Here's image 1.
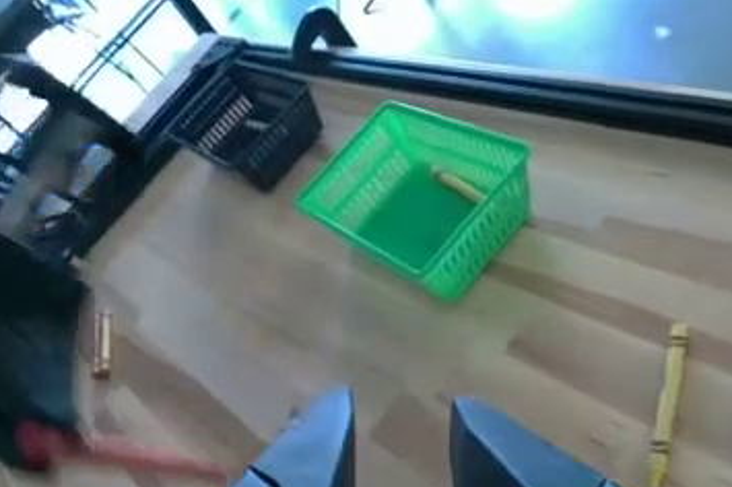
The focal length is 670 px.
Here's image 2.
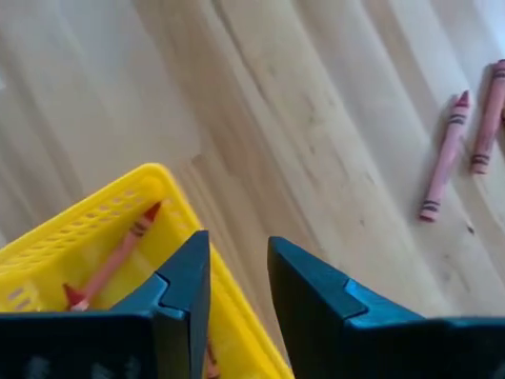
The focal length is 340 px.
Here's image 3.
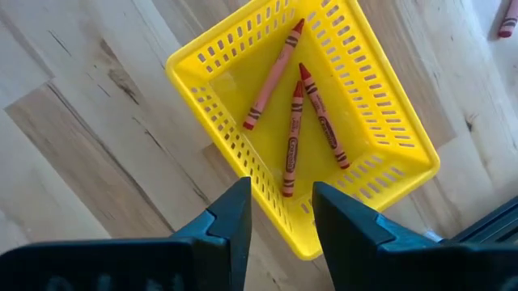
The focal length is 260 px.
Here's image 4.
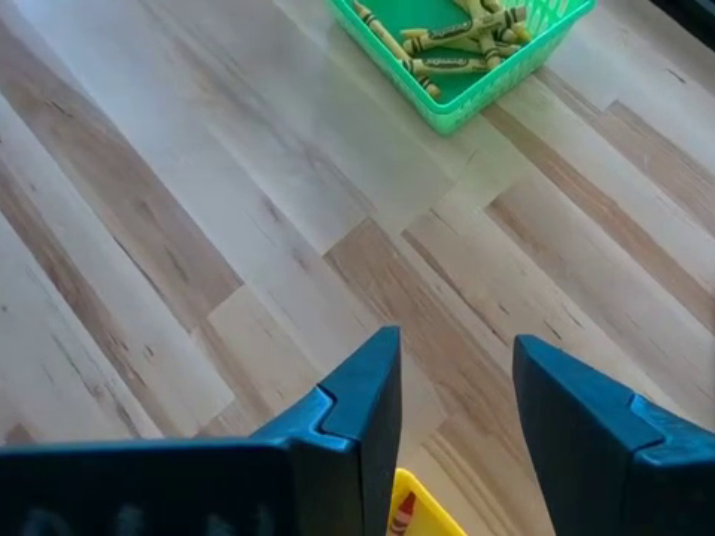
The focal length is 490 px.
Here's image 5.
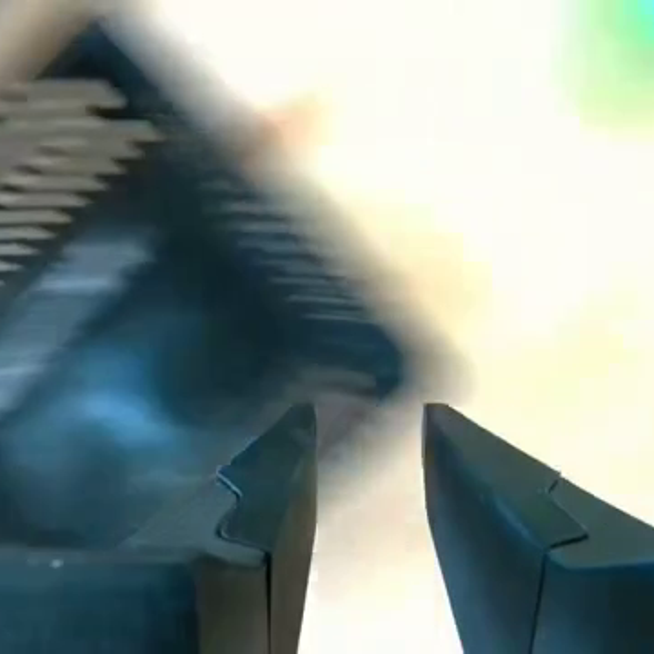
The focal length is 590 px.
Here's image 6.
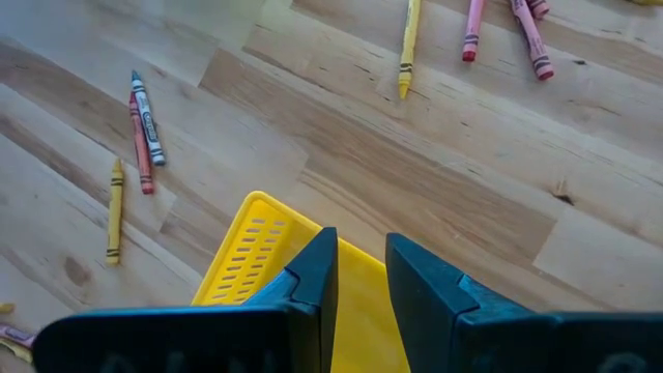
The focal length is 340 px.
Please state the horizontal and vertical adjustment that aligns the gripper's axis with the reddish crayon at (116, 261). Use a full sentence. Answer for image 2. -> The planar move that aligns the end effector with the reddish crayon at (116, 261) is 6.7 cm left and 5.2 cm down.
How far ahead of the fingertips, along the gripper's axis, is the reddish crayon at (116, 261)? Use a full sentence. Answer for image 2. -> The reddish crayon at (116, 261) lies ahead of the gripper tips, along the gripper axis, by 7.3 cm.
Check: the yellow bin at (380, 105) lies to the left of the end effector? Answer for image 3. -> No.
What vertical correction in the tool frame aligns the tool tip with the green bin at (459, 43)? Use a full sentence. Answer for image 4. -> Measured in the wrist cam image, the green bin at (459, 43)'s vertical distance from the end effector's aim line is 8.2 cm up.
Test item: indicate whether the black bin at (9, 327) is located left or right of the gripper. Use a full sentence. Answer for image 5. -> To reach the black bin at (9, 327), the hand has to go left.
